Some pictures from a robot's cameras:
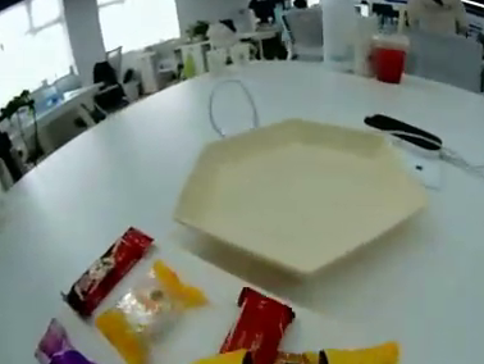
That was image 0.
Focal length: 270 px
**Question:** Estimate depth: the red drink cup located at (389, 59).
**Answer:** 54 cm

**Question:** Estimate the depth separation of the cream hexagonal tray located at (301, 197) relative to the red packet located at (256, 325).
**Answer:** 10 cm

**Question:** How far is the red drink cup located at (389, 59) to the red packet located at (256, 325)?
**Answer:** 65 cm

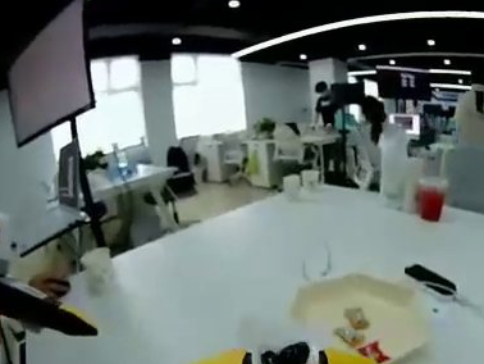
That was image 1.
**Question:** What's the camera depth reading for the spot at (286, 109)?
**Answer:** 670 cm

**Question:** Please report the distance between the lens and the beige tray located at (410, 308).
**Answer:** 33 cm

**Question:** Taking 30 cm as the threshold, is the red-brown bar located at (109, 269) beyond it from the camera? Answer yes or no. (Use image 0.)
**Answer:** No

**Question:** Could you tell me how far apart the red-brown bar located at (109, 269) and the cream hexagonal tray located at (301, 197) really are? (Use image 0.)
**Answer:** 18 cm

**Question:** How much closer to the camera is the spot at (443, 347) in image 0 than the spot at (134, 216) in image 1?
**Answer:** 254 cm

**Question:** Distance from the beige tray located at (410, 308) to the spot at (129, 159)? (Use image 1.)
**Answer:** 496 cm

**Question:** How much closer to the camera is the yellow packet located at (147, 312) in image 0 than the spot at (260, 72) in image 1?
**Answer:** 603 cm

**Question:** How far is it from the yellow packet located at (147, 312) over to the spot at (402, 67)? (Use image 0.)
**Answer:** 70 cm

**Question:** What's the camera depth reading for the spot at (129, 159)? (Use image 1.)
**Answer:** 467 cm

